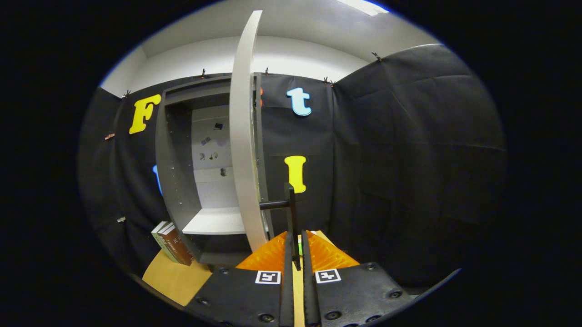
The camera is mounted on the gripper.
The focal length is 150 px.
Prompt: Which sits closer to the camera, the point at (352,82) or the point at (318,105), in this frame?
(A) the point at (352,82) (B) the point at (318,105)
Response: A

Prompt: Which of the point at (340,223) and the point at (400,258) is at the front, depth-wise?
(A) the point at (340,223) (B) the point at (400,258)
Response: B

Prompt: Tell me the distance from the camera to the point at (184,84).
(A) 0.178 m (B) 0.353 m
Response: B

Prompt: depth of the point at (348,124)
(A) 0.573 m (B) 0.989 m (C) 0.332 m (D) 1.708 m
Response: B

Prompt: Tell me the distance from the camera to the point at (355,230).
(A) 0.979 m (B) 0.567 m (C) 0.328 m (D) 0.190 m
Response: A

